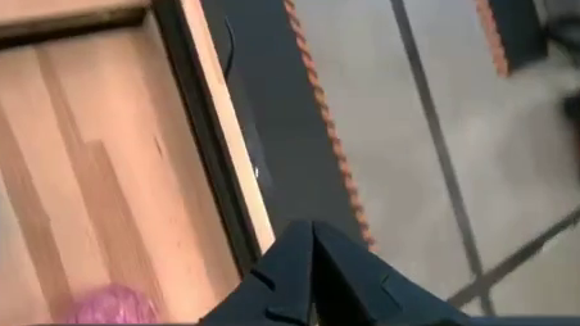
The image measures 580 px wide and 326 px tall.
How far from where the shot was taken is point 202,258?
0.344 meters

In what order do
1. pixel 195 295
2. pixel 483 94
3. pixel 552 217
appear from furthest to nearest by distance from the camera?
pixel 552 217, pixel 483 94, pixel 195 295

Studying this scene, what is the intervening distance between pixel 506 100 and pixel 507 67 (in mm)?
170

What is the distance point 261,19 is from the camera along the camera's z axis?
4.552 ft

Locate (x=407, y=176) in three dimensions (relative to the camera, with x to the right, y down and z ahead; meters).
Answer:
(0.460, 0.053, 1.657)

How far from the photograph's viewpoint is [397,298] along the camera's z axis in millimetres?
65

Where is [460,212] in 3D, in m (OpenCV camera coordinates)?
(0.720, 0.210, 1.791)

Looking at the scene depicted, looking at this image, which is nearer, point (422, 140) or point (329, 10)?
point (329, 10)

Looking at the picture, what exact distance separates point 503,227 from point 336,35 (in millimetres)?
1175

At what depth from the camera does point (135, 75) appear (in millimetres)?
331

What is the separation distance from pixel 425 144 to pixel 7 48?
1625 millimetres

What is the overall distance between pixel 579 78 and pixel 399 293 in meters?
2.898

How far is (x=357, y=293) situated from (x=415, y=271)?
167.7 centimetres

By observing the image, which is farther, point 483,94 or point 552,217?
point 552,217

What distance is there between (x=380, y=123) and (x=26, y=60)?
1429 millimetres

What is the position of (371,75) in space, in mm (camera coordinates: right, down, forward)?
(312, -338, 1616)

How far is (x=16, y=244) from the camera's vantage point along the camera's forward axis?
0.278 metres

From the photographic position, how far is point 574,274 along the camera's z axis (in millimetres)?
2184

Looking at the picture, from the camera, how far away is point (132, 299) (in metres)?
0.308

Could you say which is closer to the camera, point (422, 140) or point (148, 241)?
point (148, 241)

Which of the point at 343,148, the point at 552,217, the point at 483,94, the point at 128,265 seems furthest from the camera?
the point at 552,217

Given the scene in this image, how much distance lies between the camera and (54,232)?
0.291 m

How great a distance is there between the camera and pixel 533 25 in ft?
7.275
